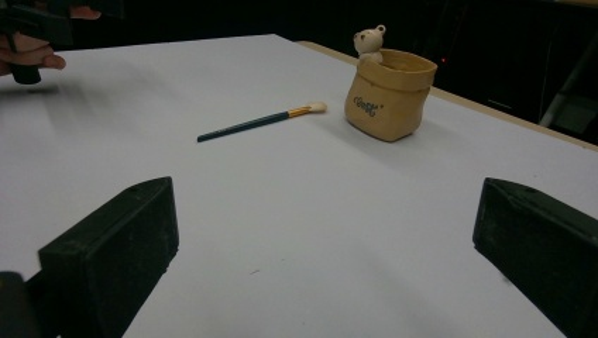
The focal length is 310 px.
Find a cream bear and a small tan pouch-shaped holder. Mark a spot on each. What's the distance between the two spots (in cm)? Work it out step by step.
Cream bear: at (368, 38), depth ≈ 29.8 cm
Small tan pouch-shaped holder: at (389, 90), depth ≈ 29.6 cm
Difference in the image plane ≈ 5.5 cm
Depth difference = 29.8 - 29.6 = 0.2 cm
Straight-line distance = √(difference in the image plane² + depth difference²) = √(5.5² + 0.2²) = 5.5 cm
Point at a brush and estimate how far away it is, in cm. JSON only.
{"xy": [316, 107], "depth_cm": 37.1}
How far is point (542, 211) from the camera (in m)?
0.07
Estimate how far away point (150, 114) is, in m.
0.34
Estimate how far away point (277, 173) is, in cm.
26.6
